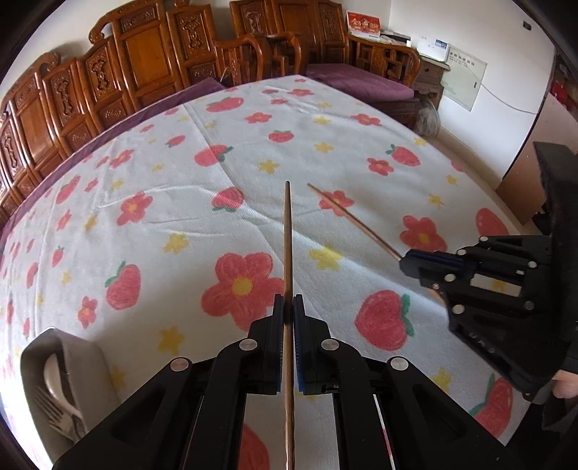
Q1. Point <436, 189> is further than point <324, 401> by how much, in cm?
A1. 10.9 centimetres

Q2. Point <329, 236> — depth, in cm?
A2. 19.8 centimetres

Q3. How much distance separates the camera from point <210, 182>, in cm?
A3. 24.1 centimetres

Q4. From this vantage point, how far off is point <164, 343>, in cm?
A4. 14.7 centimetres

